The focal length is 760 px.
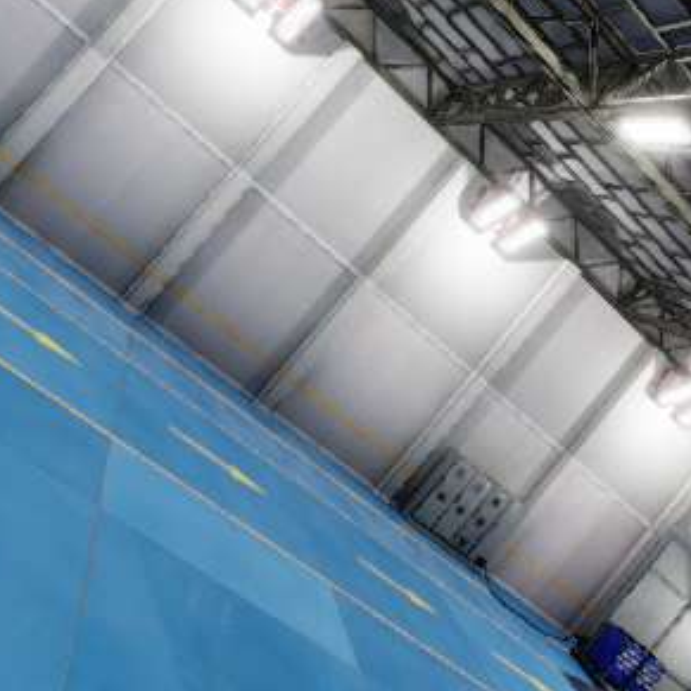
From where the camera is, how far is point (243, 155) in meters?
17.5

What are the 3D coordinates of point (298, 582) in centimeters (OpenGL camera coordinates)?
(-63, -329, -1115)

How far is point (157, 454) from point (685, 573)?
1617 cm

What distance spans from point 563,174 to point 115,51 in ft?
35.1

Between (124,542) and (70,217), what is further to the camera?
(70,217)

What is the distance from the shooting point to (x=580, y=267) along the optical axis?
20110 millimetres

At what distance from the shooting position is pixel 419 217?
730 inches

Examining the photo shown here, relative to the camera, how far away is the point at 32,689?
5.78m

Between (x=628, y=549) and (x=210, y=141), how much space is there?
55.0 ft

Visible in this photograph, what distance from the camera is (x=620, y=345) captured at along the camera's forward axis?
2103 cm

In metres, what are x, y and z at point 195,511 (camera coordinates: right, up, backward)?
(-1.97, -2.18, -10.65)

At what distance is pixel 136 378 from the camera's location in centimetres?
1377

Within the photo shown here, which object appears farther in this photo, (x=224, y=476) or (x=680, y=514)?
(x=680, y=514)

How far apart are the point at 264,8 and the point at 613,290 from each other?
38.6ft

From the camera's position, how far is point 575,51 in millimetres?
12242

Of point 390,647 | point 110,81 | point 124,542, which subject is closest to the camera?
point 124,542

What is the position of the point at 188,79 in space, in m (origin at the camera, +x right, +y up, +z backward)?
(-3.47, 6.01, -16.77)

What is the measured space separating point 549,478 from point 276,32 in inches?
545

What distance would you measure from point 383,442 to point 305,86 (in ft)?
30.2

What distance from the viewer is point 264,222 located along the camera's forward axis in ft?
59.0

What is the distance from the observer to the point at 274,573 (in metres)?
10.8

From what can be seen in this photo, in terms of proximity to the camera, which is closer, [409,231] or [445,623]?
[445,623]

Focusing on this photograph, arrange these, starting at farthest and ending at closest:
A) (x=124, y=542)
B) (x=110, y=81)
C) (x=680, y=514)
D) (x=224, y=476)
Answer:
1. (x=680, y=514)
2. (x=110, y=81)
3. (x=224, y=476)
4. (x=124, y=542)
